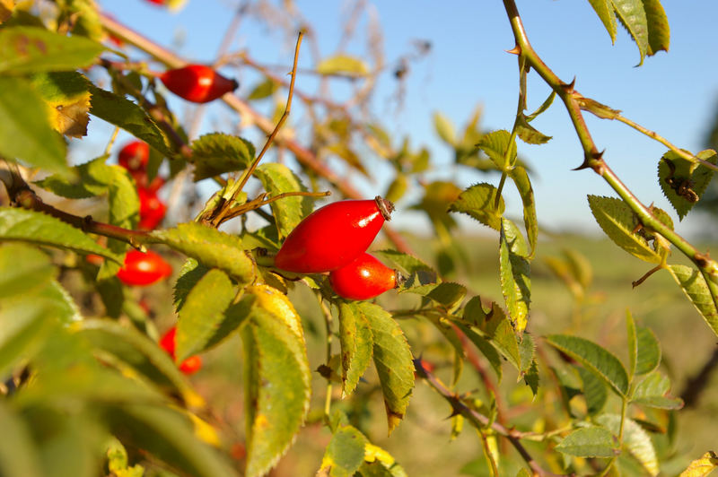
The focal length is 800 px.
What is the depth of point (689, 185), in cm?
15.7
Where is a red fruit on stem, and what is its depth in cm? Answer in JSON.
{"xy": [333, 236], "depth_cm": 13.7}
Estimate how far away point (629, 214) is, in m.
0.146
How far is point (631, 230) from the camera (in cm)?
14.6
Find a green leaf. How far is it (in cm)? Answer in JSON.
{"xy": [390, 361], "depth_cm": 14.7}
